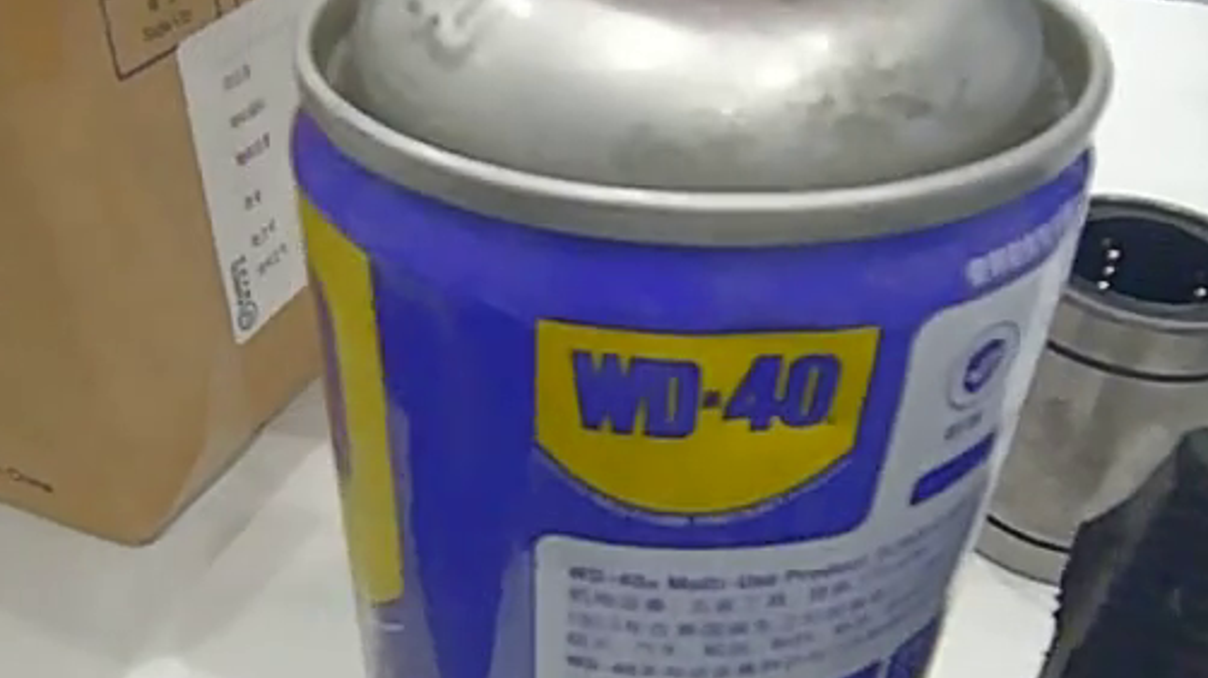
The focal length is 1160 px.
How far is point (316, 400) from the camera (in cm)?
31.0
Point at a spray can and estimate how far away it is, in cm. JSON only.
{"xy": [691, 159], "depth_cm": 7.5}
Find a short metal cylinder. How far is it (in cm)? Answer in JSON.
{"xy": [1163, 318], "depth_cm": 20.9}
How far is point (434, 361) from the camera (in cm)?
8.6
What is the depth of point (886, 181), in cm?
7.5
